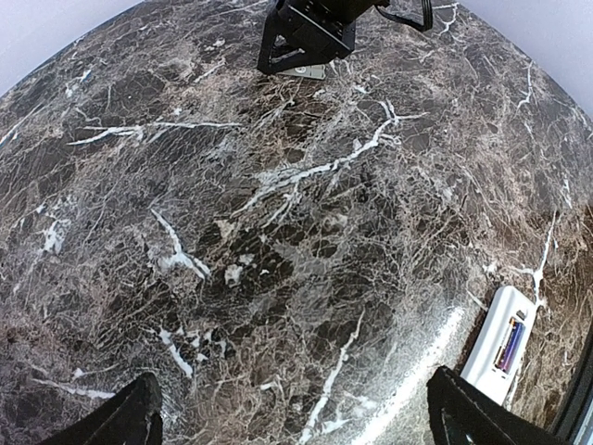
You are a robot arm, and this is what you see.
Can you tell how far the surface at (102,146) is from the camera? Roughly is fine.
25cm

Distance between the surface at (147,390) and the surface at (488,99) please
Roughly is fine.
44cm

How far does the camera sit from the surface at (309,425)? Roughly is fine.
19cm

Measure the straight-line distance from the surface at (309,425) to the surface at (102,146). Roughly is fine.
29cm

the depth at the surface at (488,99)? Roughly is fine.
33cm

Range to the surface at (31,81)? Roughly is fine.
27cm

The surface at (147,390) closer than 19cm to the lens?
yes

